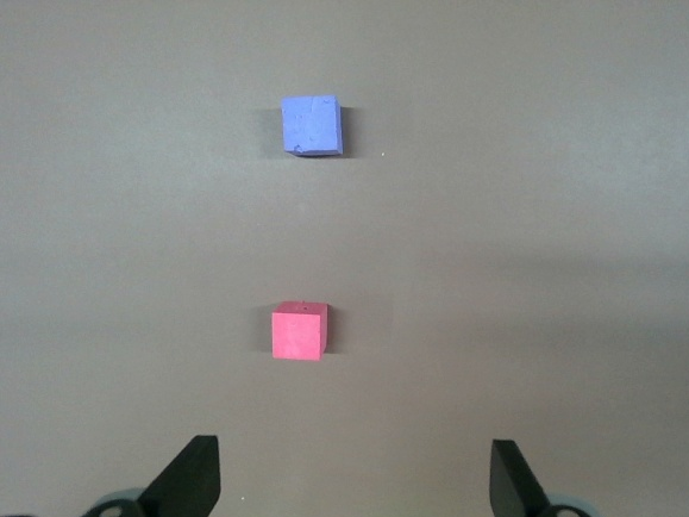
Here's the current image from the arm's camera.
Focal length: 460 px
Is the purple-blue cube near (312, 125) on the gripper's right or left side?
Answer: Left
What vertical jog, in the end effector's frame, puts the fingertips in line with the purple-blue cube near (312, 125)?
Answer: Up: 21.7 cm
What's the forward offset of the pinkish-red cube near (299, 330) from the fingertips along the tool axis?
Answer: 40.3 cm
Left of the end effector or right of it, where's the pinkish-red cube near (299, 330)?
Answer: Left
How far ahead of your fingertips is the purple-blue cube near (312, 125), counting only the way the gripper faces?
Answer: 37.7 cm
